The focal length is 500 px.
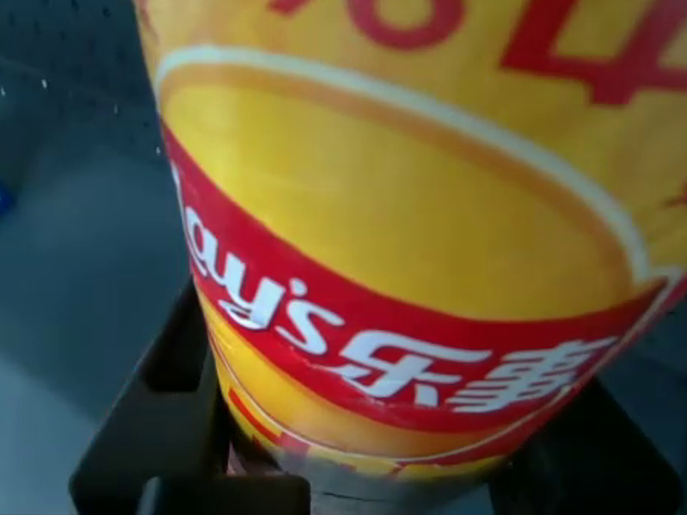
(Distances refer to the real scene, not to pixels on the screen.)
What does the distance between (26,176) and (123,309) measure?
16.4 centimetres

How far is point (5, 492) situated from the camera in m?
0.240

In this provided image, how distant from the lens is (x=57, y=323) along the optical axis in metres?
0.307

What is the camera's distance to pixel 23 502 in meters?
0.236

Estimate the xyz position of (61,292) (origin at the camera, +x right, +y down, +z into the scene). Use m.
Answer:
(-0.186, 0.023, 0.320)

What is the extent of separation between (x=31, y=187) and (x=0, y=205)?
2.9 centimetres

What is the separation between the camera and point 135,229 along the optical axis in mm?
346

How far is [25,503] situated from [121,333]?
3.89 inches

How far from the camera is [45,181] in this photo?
37.7 centimetres

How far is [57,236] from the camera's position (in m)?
0.348

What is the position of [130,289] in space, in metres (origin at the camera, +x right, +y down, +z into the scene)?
(-0.137, 0.021, 0.316)

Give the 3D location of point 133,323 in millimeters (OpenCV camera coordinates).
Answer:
(-129, 41, 301)

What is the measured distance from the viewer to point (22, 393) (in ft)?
0.911

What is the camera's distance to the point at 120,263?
0.330 m

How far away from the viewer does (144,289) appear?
0.315 meters

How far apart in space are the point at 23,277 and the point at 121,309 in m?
0.085

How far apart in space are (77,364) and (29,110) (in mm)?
261
